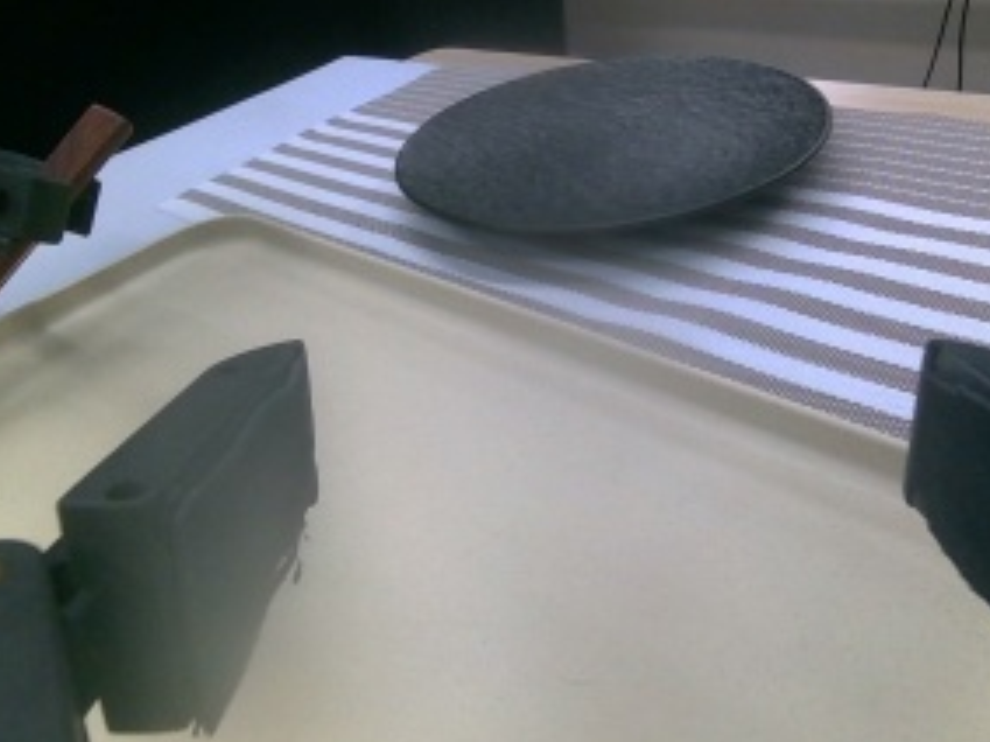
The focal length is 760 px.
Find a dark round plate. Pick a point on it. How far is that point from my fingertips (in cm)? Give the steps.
Where the fingertips would meet: pixel (601, 376), depth ≈ 11.2 cm
Dark round plate: pixel (631, 141), depth ≈ 38.7 cm
Forward = object depth − fingertip depth = 38.7 − 11.2 = 27.5 cm
Right of the fingertips ≈ 3.7 cm
Down from the fingertips ≈ -10.3 cm
Distance = √(forward² + right² + down²) = √(27.5² + 3.7² + (-10.3)²) = 29.6 cm
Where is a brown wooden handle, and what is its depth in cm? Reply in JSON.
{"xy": [96, 134], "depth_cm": 27.6}
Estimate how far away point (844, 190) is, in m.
0.327
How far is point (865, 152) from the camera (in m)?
0.352
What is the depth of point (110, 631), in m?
0.065
